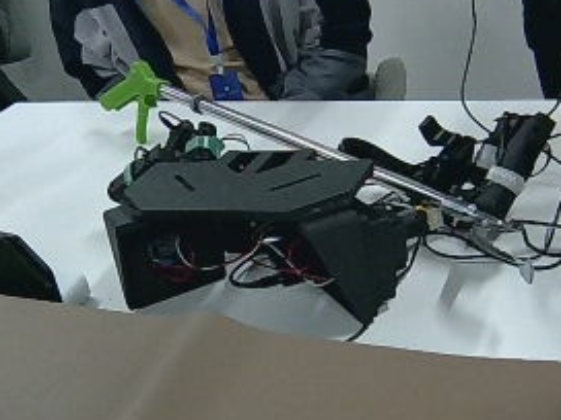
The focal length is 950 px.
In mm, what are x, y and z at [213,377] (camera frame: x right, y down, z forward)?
(-49, 124, 696)

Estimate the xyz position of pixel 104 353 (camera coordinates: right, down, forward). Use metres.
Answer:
(-0.141, 0.114, 0.751)

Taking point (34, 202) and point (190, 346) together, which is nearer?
point (190, 346)

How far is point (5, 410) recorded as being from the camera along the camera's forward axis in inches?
27.83

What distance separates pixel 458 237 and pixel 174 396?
16.95 inches

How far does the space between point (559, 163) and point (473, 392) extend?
1.653ft

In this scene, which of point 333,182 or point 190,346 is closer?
point 190,346

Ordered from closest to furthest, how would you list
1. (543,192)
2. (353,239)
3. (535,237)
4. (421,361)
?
(421,361), (353,239), (535,237), (543,192)

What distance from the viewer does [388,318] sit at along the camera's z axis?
906 mm

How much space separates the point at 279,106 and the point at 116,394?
80.2cm

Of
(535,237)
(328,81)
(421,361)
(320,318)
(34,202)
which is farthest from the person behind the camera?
(328,81)

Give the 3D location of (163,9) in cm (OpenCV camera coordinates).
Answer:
(-19.8, -34.1, 163.6)

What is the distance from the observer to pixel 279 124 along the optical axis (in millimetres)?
1366

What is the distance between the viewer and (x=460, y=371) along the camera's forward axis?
2.128ft

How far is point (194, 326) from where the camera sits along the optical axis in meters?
0.752

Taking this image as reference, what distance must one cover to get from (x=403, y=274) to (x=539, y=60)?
69.6cm

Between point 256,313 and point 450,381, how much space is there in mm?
342

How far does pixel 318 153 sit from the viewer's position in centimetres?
105.3

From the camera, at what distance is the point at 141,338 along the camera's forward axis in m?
0.758

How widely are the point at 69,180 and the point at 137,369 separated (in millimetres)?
679

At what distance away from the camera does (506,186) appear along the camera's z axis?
0.971 m

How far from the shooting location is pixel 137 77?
4.554 feet
